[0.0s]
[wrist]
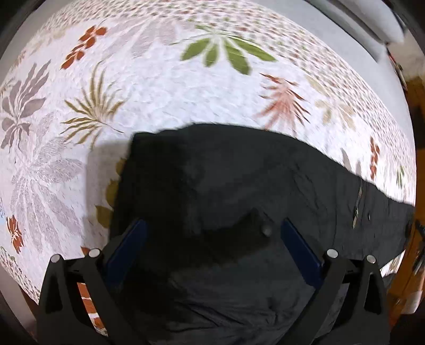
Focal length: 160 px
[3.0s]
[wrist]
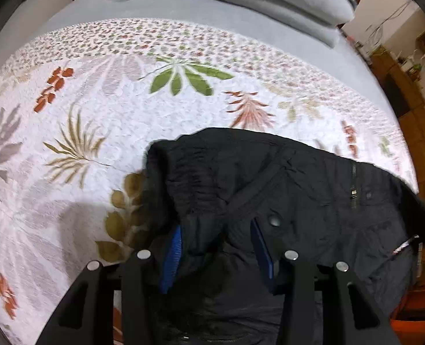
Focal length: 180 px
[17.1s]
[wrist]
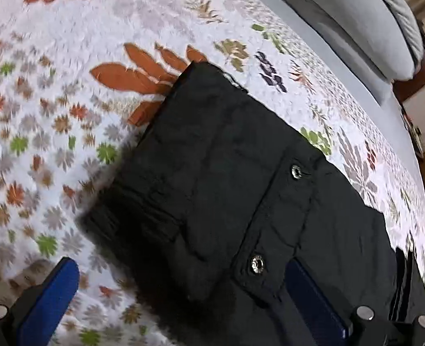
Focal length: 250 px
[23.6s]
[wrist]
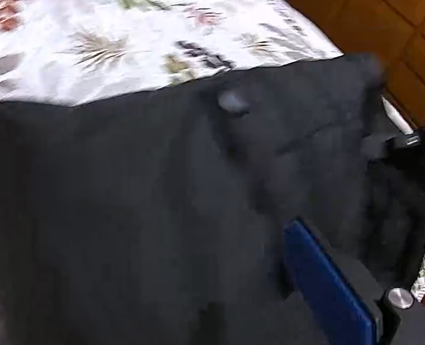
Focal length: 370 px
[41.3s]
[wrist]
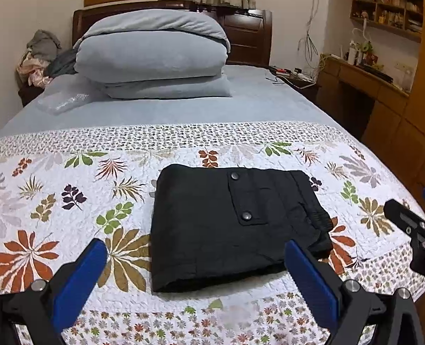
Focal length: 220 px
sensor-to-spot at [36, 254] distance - 0.282 meters
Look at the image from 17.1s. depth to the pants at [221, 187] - 0.144 meters
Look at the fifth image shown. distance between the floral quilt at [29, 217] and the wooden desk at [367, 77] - 2.352 meters
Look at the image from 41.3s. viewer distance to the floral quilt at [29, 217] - 0.344 meters
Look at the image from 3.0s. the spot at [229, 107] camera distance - 0.234 meters
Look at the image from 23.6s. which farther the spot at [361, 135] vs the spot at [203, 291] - The spot at [361, 135]
